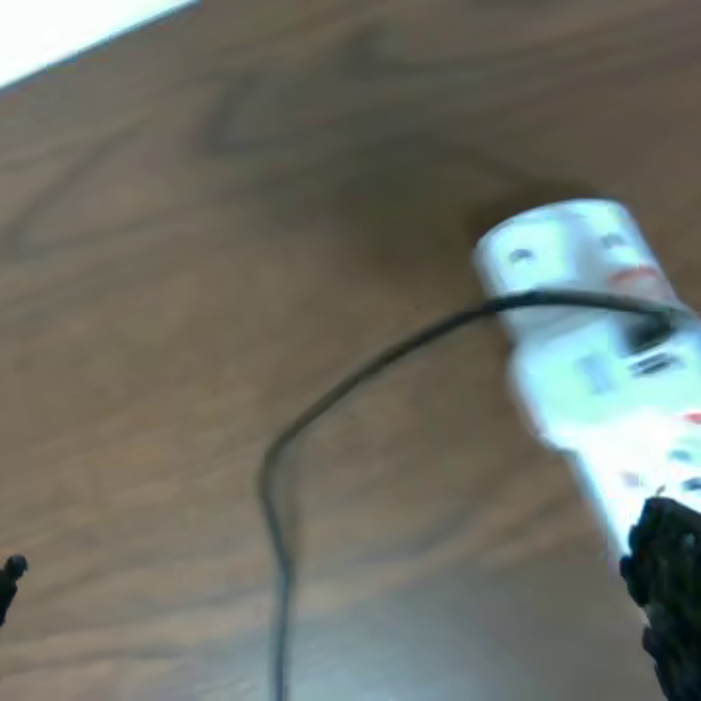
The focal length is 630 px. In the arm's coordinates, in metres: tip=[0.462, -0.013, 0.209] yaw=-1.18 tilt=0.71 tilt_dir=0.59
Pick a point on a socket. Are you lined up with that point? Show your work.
Socket: pixel (608, 370)
Where the gripper would land if it went straight down: (367, 537)
Gap right in the image ≈ 0.096 m
Gap up in the image ≈ 0.063 m
Image right, in the arm's axes = (cos(yaw), sin(yaw)) = (cos(-1.18), sin(-1.18)) = (0.381, -0.925)
Image up, in the arm's axes = (-sin(yaw), cos(yaw)) = (0.925, 0.381)
Move = gap right × image right + gap up × image up = 0.096 × (0.381, -0.925) + 0.063 × (0.925, 0.381) = (0.095, -0.065) m
New position = tip + move = (0.462, -0.013) + (0.095, -0.065) = (0.557, -0.078) m
Length of the move = √(0.095² + (-0.065)²) = 0.115 m
Lined up (within 0.02 m)? 0.115 ≥ 0.02, so no
